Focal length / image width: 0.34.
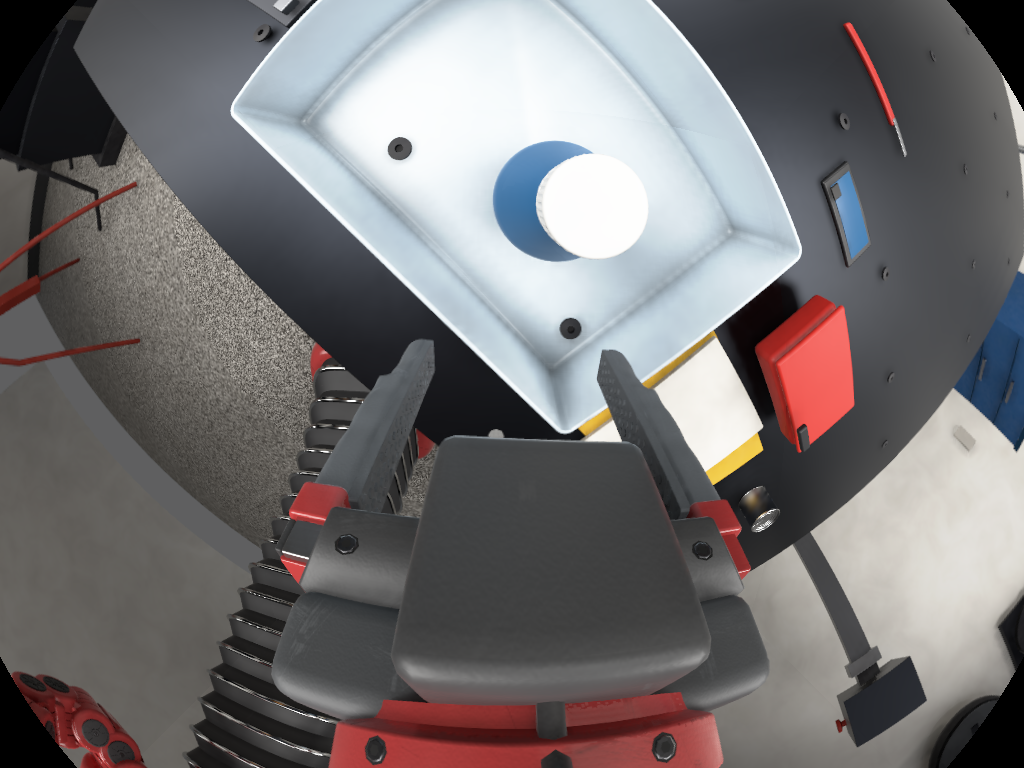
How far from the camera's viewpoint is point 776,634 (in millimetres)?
1541

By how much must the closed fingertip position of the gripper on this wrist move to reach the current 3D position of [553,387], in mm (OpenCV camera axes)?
(38, 15, 169)

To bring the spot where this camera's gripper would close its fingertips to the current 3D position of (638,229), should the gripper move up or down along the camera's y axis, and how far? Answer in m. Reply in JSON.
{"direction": "up", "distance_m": 0.036}

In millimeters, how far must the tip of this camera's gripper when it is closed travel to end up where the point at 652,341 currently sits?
162

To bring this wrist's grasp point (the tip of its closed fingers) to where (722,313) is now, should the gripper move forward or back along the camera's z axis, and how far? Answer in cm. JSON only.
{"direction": "forward", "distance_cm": 6.6}

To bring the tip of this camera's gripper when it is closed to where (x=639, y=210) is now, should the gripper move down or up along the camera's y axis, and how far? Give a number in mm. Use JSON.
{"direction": "up", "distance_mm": 42}

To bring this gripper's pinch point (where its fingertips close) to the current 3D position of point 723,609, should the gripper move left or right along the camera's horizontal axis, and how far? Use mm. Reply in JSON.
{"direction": "right", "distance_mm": 34}

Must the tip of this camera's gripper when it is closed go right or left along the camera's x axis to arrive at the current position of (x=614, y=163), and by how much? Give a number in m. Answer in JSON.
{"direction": "right", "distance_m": 0.028}

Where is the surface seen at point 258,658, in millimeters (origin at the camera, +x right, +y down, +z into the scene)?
(-499, 540, 404)

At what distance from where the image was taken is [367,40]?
0.598 feet

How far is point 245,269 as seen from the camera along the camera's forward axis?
0.30 m

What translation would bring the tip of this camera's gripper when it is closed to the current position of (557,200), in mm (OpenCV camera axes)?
(11, -42, -75)

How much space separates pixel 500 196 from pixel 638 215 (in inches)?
3.46

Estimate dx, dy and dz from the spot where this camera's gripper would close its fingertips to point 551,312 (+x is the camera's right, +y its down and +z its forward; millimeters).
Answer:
(36, -59, 171)

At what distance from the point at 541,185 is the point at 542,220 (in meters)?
0.01

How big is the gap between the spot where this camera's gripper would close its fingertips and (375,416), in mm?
81

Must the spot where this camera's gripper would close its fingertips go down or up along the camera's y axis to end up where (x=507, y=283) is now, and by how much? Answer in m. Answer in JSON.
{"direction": "up", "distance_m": 0.084}

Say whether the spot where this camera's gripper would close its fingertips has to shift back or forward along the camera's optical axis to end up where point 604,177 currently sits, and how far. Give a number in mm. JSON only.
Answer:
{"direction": "back", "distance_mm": 79}

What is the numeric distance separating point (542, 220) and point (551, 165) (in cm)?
4.2

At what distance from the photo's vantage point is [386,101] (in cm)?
22.8
